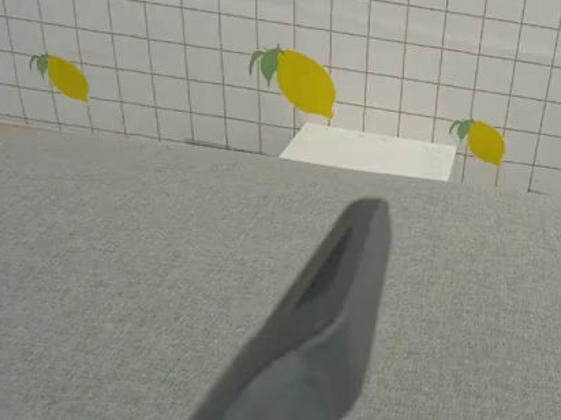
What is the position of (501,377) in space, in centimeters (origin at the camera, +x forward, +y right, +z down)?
(27.8, 9.1, 7.2)

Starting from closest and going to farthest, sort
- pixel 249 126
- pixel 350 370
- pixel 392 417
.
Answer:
pixel 350 370 → pixel 392 417 → pixel 249 126

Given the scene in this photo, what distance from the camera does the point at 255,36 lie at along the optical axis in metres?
0.958

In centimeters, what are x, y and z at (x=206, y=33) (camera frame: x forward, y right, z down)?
(98.0, -9.8, -24.5)

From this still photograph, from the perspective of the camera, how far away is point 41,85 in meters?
1.114

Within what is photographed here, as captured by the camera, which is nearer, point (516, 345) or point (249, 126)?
point (516, 345)

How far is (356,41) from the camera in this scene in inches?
35.93

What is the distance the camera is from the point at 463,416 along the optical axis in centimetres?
26.2

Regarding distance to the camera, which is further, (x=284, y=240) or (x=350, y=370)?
(x=284, y=240)

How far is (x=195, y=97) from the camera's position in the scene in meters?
1.040

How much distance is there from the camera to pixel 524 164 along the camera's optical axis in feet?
3.019

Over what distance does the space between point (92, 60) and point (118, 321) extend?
2.634 ft

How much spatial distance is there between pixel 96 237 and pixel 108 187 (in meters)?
0.057

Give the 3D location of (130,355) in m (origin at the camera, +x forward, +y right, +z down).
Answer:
(0.309, -0.059, 0.059)

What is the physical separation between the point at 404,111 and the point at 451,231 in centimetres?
58.6

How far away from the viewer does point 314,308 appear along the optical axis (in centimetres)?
9.6

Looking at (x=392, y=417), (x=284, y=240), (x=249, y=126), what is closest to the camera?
(x=392, y=417)

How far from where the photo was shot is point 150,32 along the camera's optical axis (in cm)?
100.6

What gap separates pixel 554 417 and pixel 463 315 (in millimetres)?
70

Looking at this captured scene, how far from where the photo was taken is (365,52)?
91.5 centimetres

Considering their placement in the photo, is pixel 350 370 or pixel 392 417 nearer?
pixel 350 370

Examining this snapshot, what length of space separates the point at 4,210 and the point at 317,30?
0.593 meters

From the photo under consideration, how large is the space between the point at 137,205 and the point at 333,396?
33.6 centimetres
